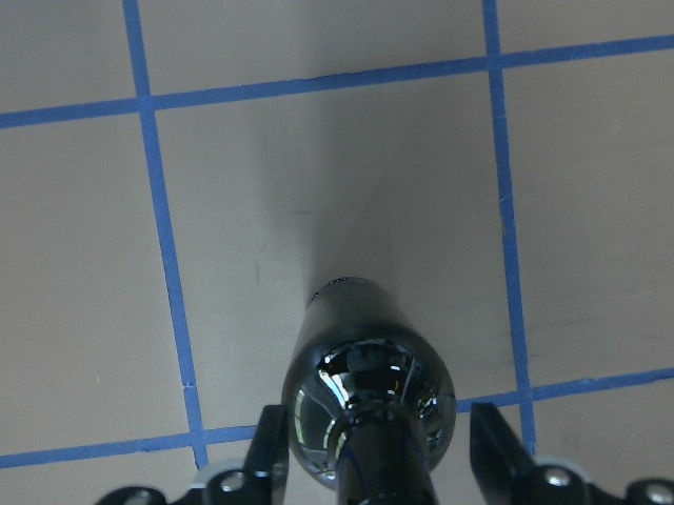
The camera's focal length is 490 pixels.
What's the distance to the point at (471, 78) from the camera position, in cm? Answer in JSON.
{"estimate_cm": 33}
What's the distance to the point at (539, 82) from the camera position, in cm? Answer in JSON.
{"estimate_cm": 34}
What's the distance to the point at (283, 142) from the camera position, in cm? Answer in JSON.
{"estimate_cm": 33}
